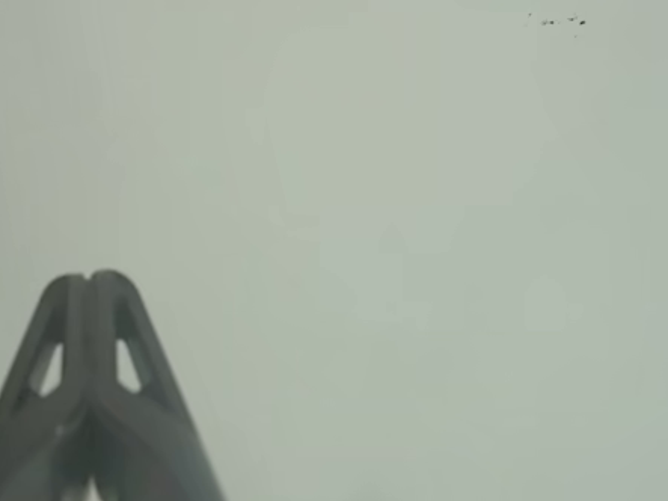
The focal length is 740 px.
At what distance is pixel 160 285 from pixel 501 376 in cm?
35.3

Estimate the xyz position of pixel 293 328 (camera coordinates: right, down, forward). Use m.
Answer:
(-0.040, 0.076, 0.751)

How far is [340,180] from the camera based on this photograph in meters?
0.67

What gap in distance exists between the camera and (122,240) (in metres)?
0.65

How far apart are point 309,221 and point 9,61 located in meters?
0.30

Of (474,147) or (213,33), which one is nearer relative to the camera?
(213,33)

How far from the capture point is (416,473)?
32.93 inches

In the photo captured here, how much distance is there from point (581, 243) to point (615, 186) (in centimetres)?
6.2

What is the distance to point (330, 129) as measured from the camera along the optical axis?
638 millimetres

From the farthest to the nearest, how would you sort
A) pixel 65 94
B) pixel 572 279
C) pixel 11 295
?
pixel 572 279, pixel 11 295, pixel 65 94

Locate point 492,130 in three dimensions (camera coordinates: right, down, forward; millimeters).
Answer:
(128, -102, 679)

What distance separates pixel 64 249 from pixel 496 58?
39.4 cm

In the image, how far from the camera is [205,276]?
693 mm

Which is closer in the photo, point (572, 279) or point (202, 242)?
point (202, 242)

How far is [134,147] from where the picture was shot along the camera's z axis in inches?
23.64

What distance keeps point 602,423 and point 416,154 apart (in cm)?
36.5

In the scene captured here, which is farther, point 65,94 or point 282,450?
point 282,450

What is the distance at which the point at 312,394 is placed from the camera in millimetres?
810

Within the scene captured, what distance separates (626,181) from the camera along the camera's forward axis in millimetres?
744

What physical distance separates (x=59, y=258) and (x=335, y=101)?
27.7 cm

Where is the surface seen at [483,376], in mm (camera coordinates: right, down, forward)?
(142, 125, 803)

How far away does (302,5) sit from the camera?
57.2 centimetres

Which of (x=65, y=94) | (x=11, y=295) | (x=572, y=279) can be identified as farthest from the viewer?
(x=572, y=279)
